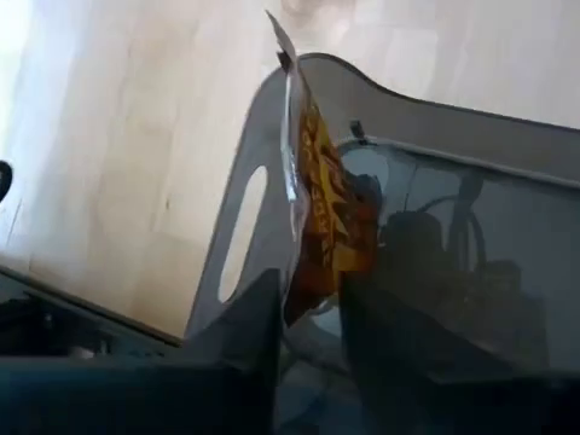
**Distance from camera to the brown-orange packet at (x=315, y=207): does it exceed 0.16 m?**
no

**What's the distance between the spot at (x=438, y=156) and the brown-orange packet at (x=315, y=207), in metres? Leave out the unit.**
0.115

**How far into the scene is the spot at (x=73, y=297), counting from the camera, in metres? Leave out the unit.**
0.261

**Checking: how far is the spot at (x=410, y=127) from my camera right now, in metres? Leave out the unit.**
0.202

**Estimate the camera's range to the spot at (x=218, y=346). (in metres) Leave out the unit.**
0.063

